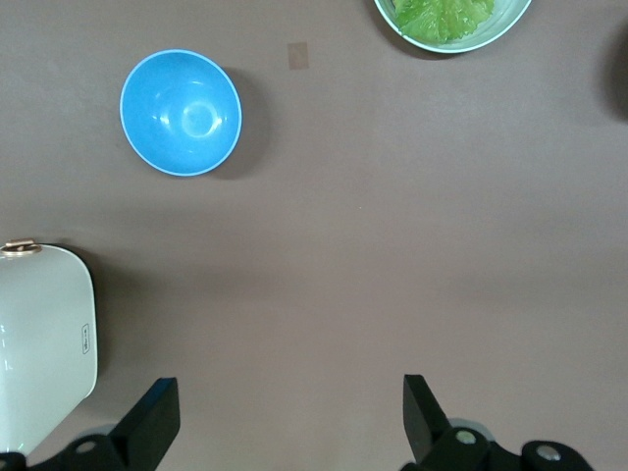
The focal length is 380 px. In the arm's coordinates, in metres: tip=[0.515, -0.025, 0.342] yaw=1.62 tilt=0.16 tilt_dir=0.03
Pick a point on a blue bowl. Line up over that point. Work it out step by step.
Blue bowl: pixel (180, 100)
Spot straight below the gripper: (309, 220)
Offset right in the picture ~ -0.157 m
Offset up in the picture ~ 0.155 m
Picture right, in the arm's axes = (cos(yaw), sin(yaw)) = (cos(1.62), sin(1.62)) = (-0.049, 0.999)
Picture up, in the arm's axes = (-sin(yaw), cos(yaw)) = (-0.999, -0.049)
Move = offset right * picture right + offset up * picture up = -0.157 * (-0.049, 0.999) + 0.155 * (-0.999, -0.049) = (-0.147, -0.164) m
New position = tip + move = (0.515, -0.025) + (-0.147, -0.164) = (0.368, -0.189) m
Length of the move = sqrt((-0.147)**2 + (-0.164)**2) = 0.220 m
Lined up before moving (within 0.02 m)? 0.220 >= 0.02, so no
